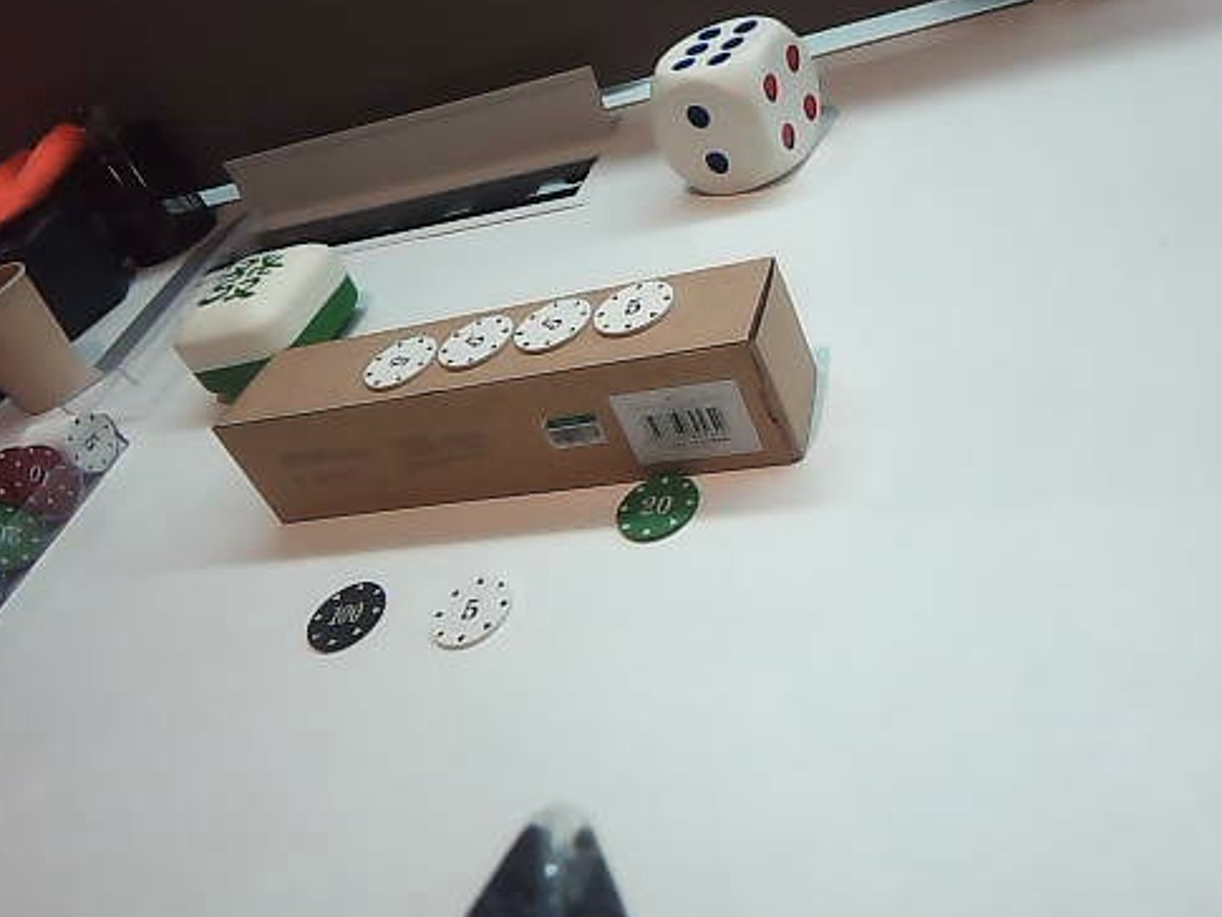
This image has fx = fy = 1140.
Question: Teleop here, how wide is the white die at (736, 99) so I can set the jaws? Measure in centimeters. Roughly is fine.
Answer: 11 centimeters

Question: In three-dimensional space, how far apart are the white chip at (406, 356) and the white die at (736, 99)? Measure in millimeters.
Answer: 255 millimeters

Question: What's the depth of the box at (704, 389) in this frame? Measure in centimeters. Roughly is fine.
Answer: 48 centimeters

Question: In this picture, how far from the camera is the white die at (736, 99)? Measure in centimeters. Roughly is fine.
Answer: 67 centimeters

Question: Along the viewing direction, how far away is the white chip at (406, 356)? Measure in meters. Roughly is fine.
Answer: 0.56 meters

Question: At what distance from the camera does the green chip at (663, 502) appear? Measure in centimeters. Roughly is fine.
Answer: 51 centimeters

